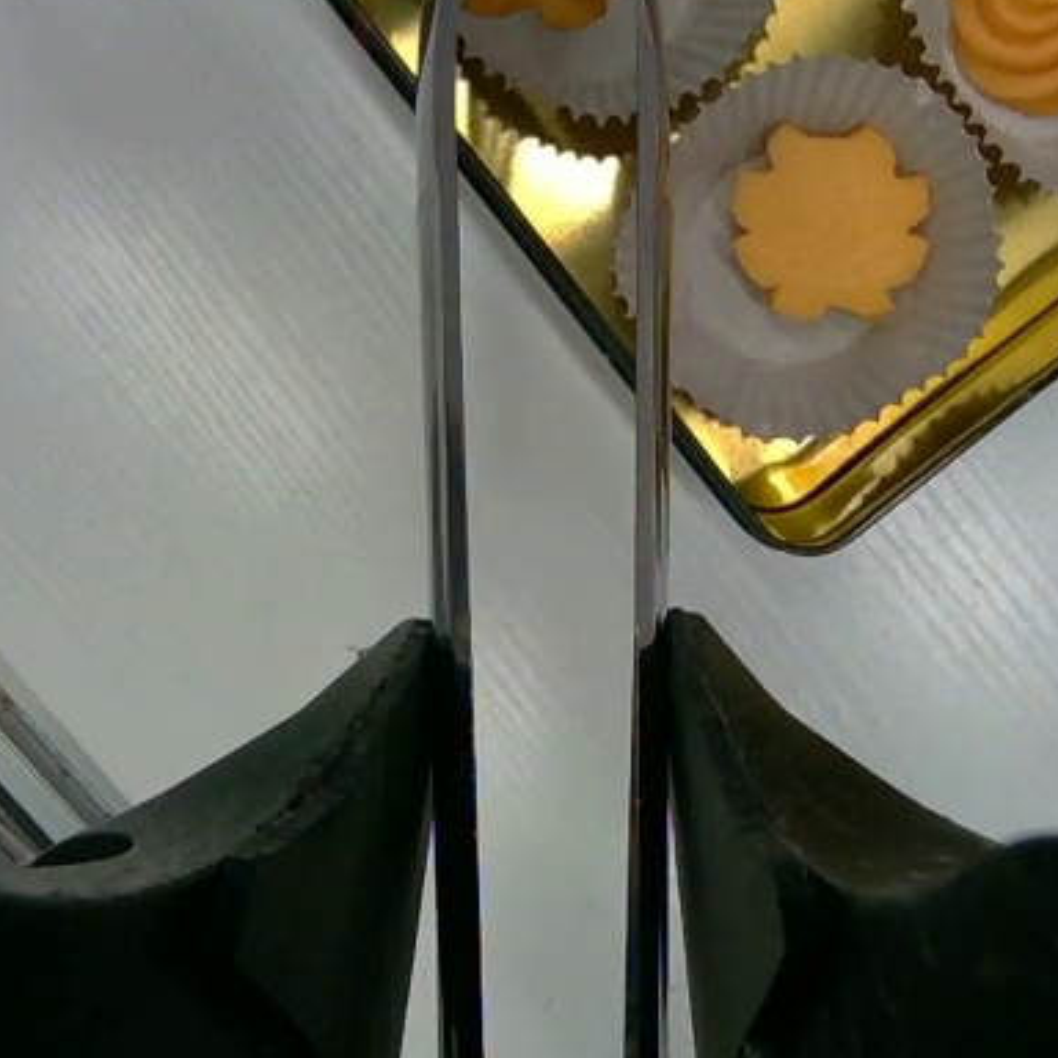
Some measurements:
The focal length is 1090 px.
### Turning the photo upside down by spinning it 180 degrees, on which side would the white pleated cup appear, left or right?
(A) right
(B) left
B

### If a short strip of tape had to go all the way around its width, which is it more likely to reach around, the white pleated cup or the cookies?
(A) the cookies
(B) the white pleated cup
A

### If the arm's fingers were set just wide enough for the cookies, would they be too narrow for the white pleated cup?
(A) no
(B) yes
B

### Would a person facing the camera need to reach to their right to get the cookies?
(A) no
(B) yes
A

